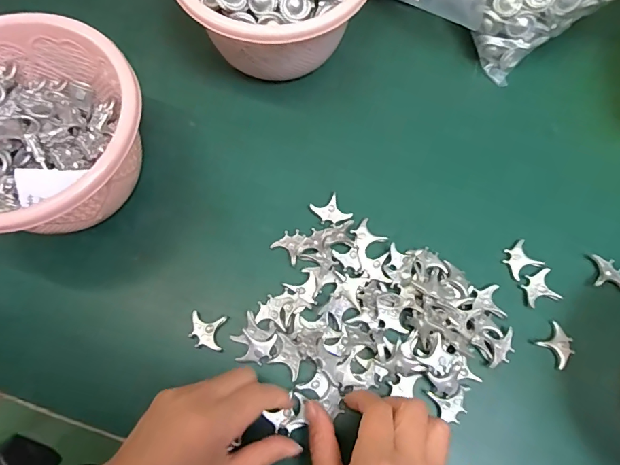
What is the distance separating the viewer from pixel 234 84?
1.209 feet

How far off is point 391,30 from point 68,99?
272mm

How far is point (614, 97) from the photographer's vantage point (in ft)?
1.20

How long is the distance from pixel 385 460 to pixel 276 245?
0.16m

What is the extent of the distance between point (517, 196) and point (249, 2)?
0.26 metres

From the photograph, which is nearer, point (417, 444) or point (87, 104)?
point (417, 444)

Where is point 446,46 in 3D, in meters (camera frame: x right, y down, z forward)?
(0.123, -0.167, 0.380)

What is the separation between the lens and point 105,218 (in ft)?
1.01

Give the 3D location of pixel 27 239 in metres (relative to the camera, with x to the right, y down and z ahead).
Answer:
(-0.210, 0.005, 0.315)

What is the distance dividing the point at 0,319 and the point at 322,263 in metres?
0.23

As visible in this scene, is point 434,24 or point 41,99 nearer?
point 41,99

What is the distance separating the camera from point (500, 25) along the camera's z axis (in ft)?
1.14

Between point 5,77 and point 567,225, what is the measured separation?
0.43 metres

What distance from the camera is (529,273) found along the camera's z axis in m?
0.32

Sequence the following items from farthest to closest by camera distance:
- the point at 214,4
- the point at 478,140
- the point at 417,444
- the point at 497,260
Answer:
the point at 478,140 > the point at 497,260 > the point at 214,4 > the point at 417,444

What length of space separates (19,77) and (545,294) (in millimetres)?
409

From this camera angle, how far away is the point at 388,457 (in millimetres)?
229

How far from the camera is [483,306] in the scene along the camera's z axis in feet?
1.00

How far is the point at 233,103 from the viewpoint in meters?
0.36

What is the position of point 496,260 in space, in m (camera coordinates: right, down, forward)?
(0.143, 0.021, 0.324)

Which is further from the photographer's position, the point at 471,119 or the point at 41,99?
the point at 471,119

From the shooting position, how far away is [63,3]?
0.39m

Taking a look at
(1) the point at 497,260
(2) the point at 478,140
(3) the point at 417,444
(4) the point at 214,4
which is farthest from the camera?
(2) the point at 478,140
